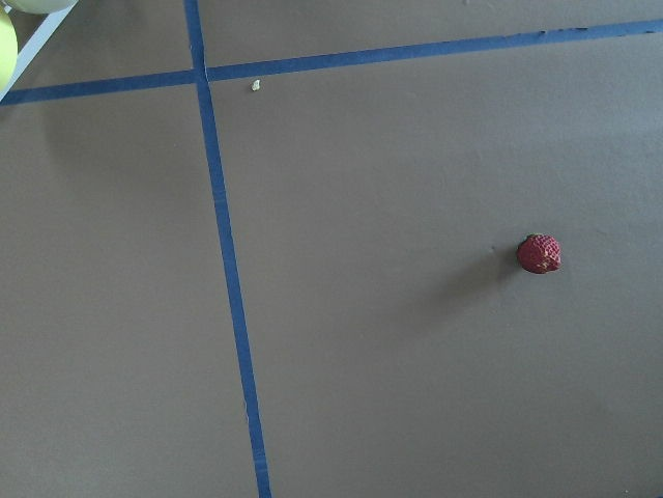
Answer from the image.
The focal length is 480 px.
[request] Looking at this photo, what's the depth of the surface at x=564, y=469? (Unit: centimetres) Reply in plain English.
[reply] The estimated depth of the surface at x=564, y=469 from the camera is 40.2 cm.
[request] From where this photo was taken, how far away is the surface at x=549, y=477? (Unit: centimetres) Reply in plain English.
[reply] The z-distance from the camera to the surface at x=549, y=477 is 40.2 cm.
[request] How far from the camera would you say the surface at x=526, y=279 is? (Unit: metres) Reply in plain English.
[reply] The surface at x=526, y=279 has a depth from the camera of 0.387 m.
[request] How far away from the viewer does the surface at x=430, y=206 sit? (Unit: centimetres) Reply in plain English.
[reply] Looking through the camera, the surface at x=430, y=206 is about 37.6 cm away.
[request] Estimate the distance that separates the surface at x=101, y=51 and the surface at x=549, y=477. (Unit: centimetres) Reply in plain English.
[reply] Measured point to point, the surface at x=101, y=51 and the surface at x=549, y=477 are 48.6 cm apart.
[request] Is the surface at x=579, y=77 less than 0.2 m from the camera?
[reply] Nope
